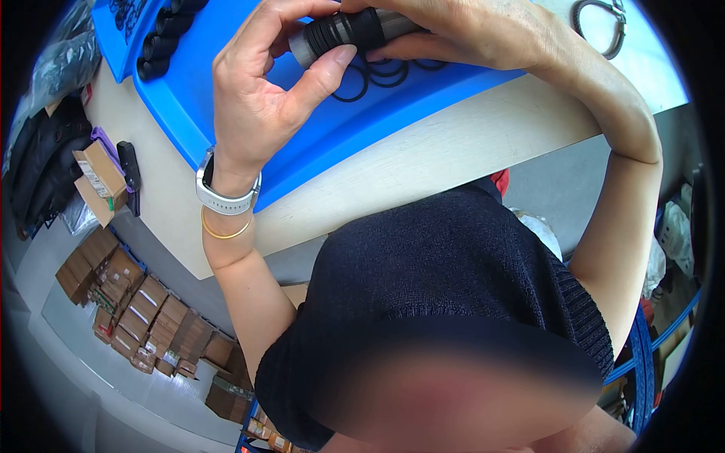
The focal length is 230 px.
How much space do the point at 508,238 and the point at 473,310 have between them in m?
0.07

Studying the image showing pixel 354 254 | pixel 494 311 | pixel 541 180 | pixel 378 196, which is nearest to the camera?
pixel 494 311

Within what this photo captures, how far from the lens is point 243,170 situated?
6.14 inches

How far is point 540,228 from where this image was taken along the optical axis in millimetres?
868

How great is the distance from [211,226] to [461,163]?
0.903ft

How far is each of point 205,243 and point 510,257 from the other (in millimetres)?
333

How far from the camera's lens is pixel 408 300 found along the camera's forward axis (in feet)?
0.54

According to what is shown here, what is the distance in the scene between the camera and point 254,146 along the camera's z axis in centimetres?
13.3

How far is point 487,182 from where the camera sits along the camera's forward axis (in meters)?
0.35

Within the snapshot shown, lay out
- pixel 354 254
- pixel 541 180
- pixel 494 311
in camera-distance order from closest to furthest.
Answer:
1. pixel 494 311
2. pixel 354 254
3. pixel 541 180

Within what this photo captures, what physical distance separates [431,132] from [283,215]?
8.43 inches

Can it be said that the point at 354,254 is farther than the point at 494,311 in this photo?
Yes

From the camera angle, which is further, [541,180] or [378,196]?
[541,180]

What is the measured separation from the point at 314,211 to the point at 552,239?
46.54 inches

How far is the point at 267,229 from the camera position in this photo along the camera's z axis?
329mm

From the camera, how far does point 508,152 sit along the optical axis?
7.34 inches

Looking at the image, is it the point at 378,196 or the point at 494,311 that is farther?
the point at 378,196

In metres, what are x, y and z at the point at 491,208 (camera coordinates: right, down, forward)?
(0.135, -0.013, 0.200)

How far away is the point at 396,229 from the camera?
0.728ft

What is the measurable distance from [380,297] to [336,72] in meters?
0.16

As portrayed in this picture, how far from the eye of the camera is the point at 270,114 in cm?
12.0

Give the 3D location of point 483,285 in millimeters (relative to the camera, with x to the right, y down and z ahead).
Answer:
(101, 50, 156)

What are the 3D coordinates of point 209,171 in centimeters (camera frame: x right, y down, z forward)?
(-13.1, -4.5, 17.7)
